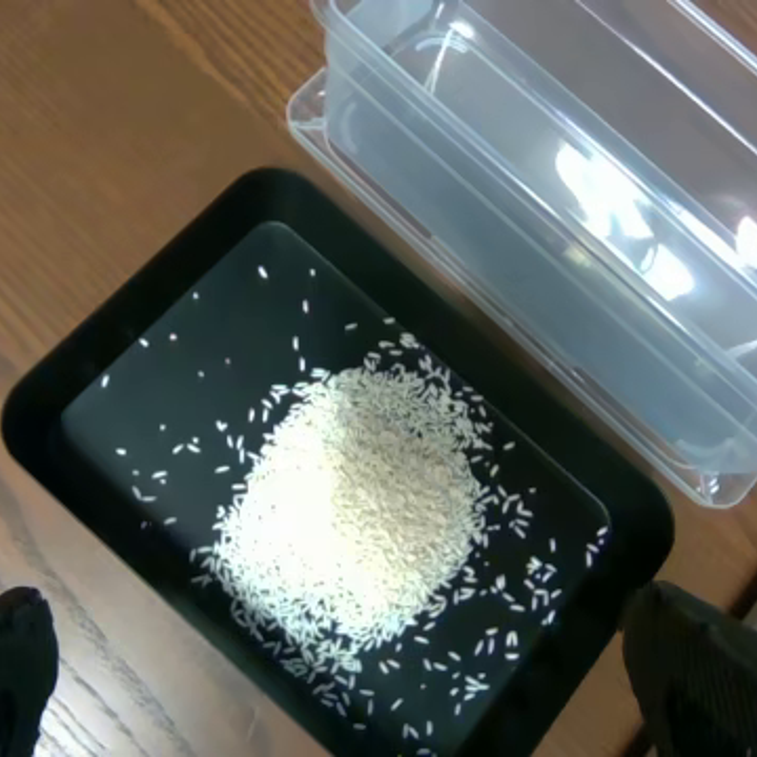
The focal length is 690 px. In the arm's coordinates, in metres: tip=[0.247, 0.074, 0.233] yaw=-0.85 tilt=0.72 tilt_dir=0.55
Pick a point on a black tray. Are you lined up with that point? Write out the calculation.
Black tray: pixel (74, 421)
Spot straight below the gripper: (258, 573)
Error right in the picture ≈ -0.092 m
Error up in the picture ≈ 0.071 m
Picture right, in the arm's axes = (cos(yaw), sin(yaw)) = (cos(-0.85), sin(-0.85)) = (0.660, -0.751)
Picture up, in the arm's axes = (-sin(yaw), cos(yaw)) = (0.751, 0.660)
Move = error right * picture right + error up * picture up = -0.092 * (0.660, -0.751) + 0.071 * (0.751, 0.660) = (-0.007, 0.116) m
Goal = tip + move = (0.247, 0.074) + (-0.007, 0.116) = (0.240, 0.190) m
Distance to move = sqrt((-0.007)^2 + 0.116^2) = 0.116 m
Lined up (within 0.02 m)? 0.116 >= 0.02, so no
